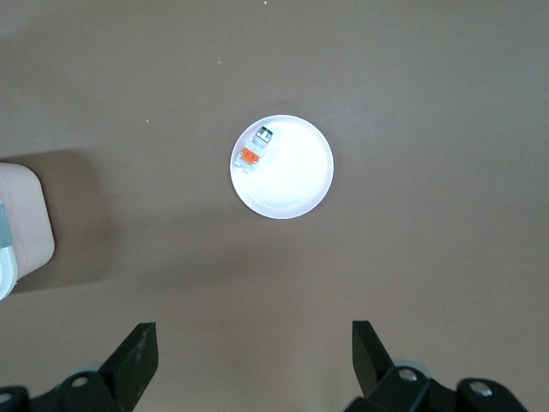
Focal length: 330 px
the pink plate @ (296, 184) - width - 18 centimeters
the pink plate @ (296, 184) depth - 61 centimeters
